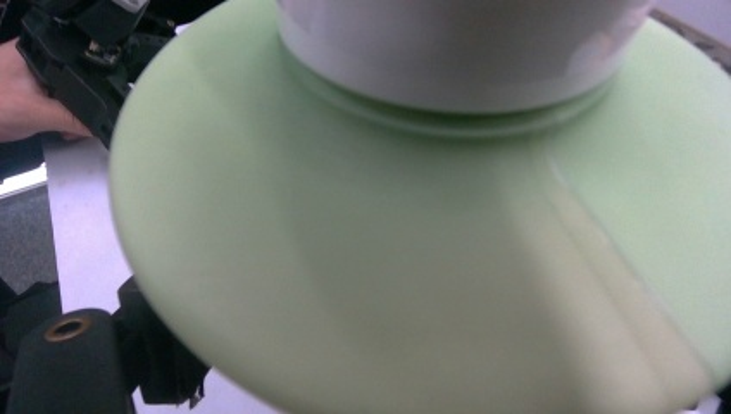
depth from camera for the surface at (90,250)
About 249 millimetres
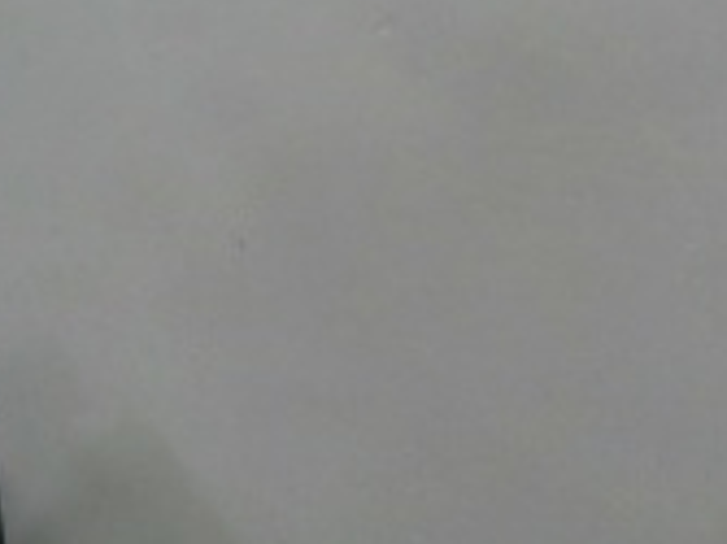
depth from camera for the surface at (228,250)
About 114 millimetres
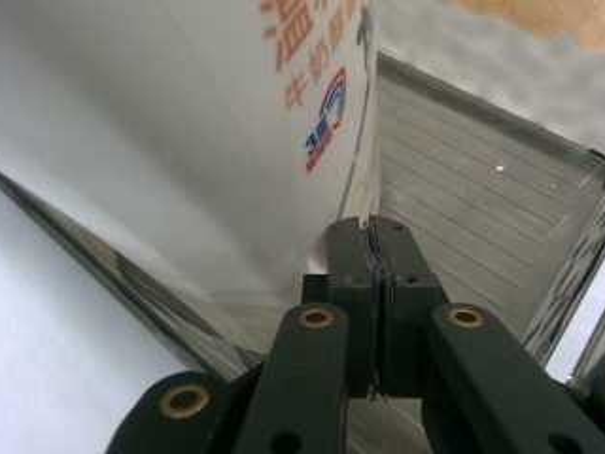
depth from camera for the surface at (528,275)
About 147 millimetres
